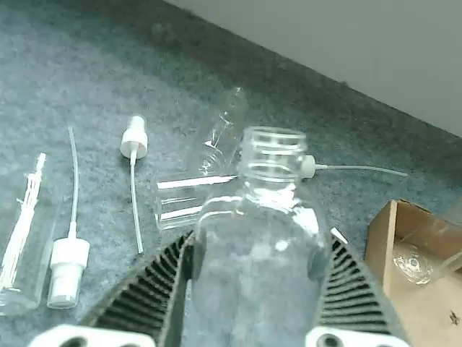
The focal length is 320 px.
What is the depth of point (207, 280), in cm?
11.1
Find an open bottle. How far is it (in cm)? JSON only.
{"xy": [268, 217], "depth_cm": 10.7}
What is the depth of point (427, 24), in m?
0.378
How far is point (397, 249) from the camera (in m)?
0.305
